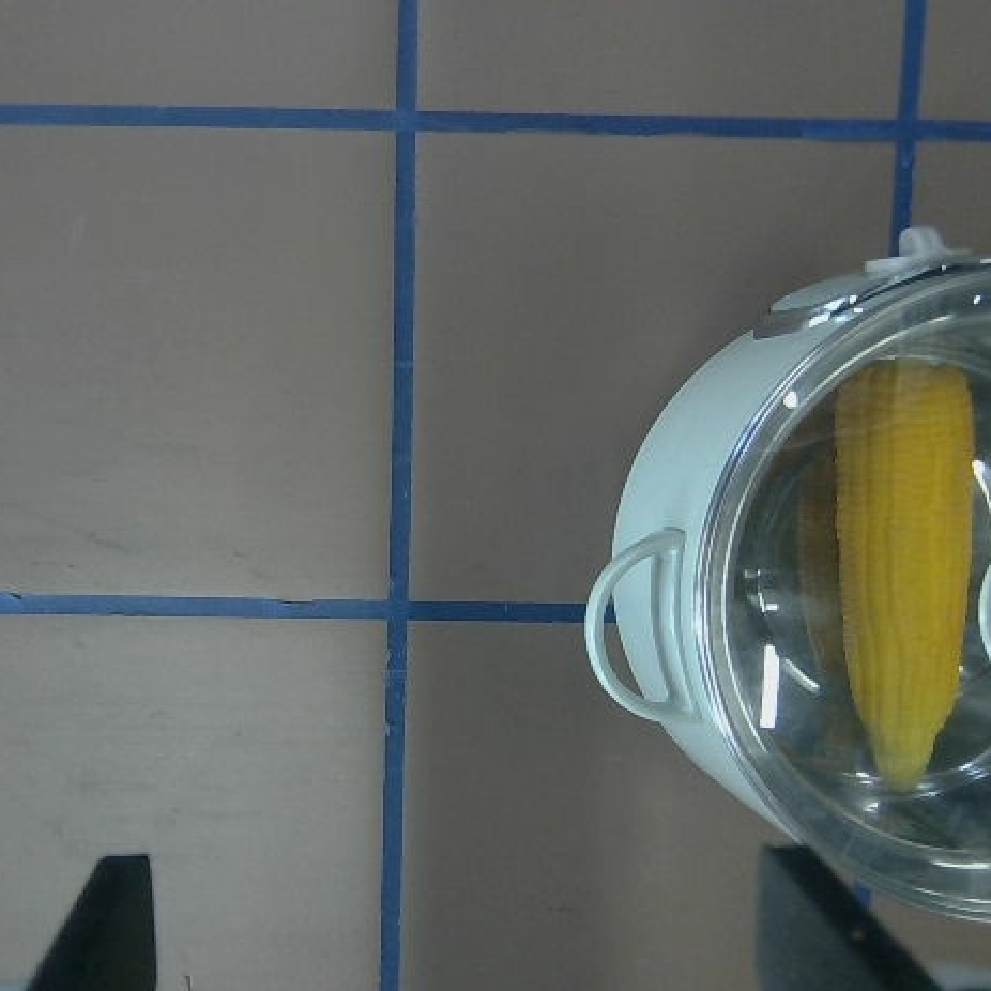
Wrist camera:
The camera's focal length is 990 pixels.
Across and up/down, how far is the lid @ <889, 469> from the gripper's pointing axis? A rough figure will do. right 0.20 meters / up 0.05 meters
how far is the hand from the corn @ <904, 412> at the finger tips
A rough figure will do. ~0.32 meters
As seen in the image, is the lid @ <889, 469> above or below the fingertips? above
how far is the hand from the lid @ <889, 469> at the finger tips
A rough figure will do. ~0.32 meters
